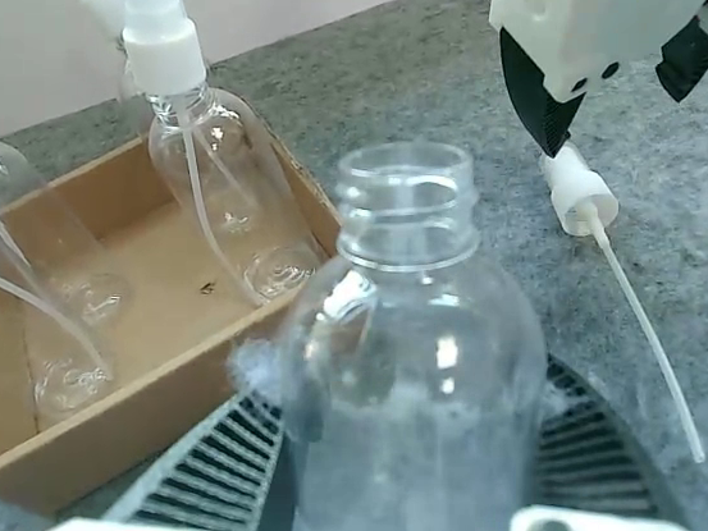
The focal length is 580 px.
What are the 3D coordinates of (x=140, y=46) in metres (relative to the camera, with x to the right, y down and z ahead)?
(-0.063, -0.064, 0.171)

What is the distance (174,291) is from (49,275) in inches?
2.15

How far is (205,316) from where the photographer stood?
0.859 ft

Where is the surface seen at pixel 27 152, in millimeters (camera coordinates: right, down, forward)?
(-227, -78, 404)

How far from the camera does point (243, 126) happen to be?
8.03 inches

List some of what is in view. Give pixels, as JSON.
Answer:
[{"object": "clear bottle", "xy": [410, 357]}]

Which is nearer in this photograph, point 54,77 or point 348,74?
point 348,74

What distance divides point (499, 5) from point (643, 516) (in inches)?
5.84

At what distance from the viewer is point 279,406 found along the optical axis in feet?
0.365

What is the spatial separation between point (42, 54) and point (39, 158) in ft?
0.230

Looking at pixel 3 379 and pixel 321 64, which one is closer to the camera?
pixel 3 379

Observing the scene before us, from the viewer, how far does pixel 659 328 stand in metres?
0.209

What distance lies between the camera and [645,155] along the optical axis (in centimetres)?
26.5

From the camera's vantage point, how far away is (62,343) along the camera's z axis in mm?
272

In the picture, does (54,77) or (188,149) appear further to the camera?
(54,77)

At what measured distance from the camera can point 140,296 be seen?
11.06 inches

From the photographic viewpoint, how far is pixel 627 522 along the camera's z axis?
0.077m

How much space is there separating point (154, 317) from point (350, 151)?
13.5 centimetres
